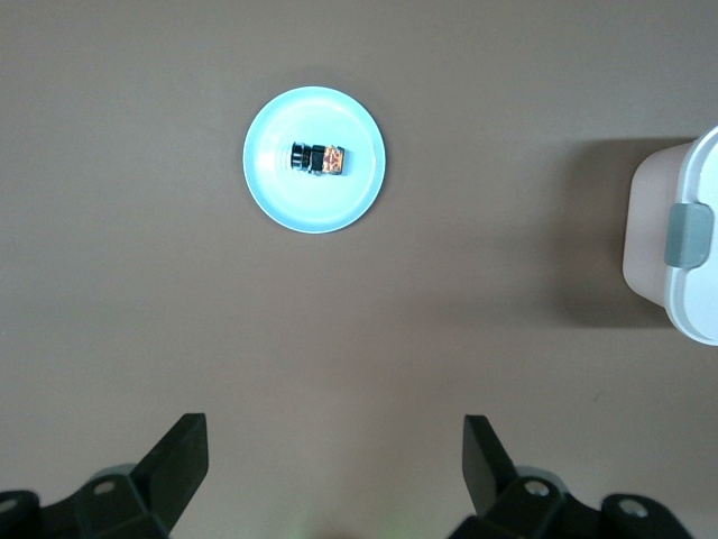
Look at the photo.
Of the point at (435,501) and the point at (615,166), the more distant from the viewpoint is the point at (435,501).
Going straight from the point at (631,345) to the point at (435,501) covers 14.7 inches.
The distance of the point at (319,209) from the point at (27,264) is about 16.8 inches.
Relative to the camera, the point at (27,264) sits at a depth of 24.2 inches.
The z-distance from the camera to the point at (631,345) is 24.3 inches.
Seen from the camera, the point at (319,209) lies at a depth of 23.1 inches.
The distance between the lens and the point at (310,281) is 24.0 inches.
